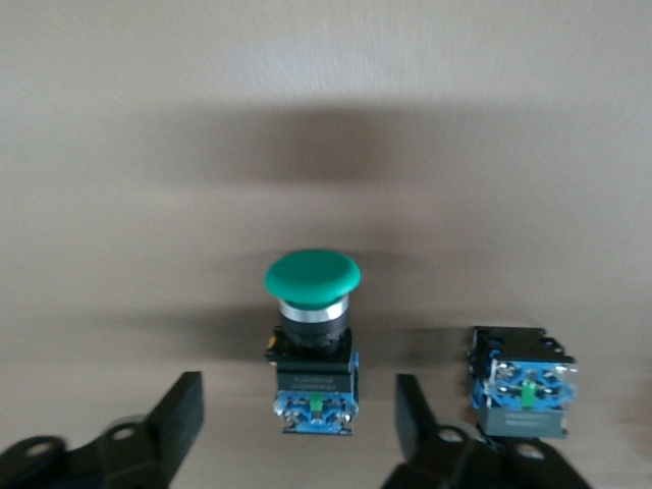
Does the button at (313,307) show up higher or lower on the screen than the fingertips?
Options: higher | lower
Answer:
higher
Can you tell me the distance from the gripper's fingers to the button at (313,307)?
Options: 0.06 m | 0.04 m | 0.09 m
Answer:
0.04 m
